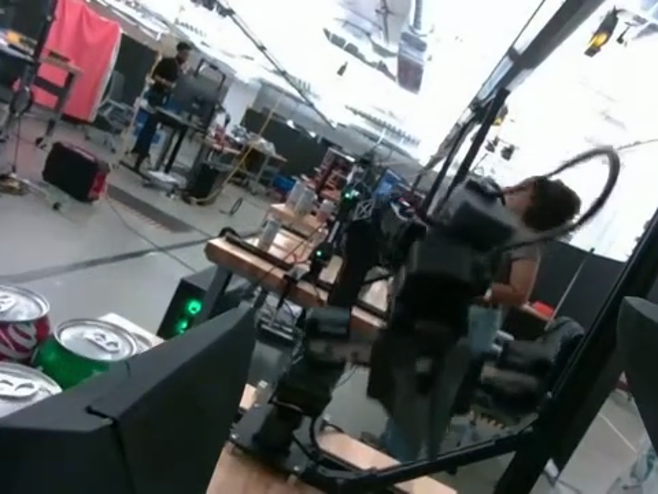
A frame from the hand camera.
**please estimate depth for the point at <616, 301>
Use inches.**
Approx. 22.7in.

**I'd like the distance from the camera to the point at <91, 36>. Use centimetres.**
Approx. 515.0cm.

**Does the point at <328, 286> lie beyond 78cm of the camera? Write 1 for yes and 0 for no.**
1

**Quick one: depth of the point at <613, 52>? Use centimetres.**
Approx. 320.9cm.

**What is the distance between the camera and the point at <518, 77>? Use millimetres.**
Approx. 2669mm.

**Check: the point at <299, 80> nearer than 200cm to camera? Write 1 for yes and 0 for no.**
0

